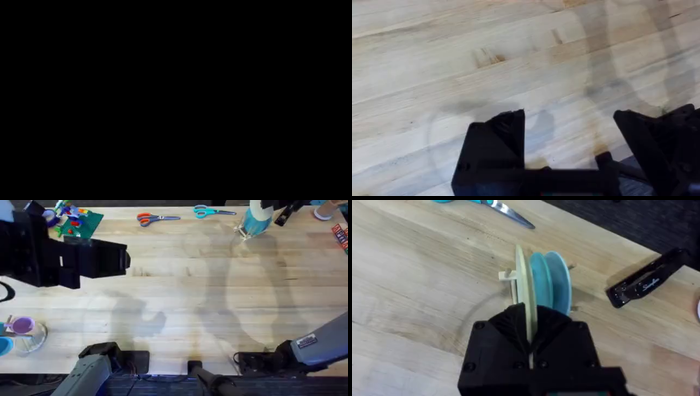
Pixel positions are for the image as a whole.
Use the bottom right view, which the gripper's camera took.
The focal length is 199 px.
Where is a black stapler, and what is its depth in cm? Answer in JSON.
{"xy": [645, 285], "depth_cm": 32.9}
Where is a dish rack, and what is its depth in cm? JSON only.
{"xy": [507, 275], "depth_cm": 33.6}
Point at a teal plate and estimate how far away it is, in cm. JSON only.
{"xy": [541, 281], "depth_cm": 26.6}
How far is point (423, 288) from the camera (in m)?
0.332
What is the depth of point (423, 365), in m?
0.325
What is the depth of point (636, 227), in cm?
139.5
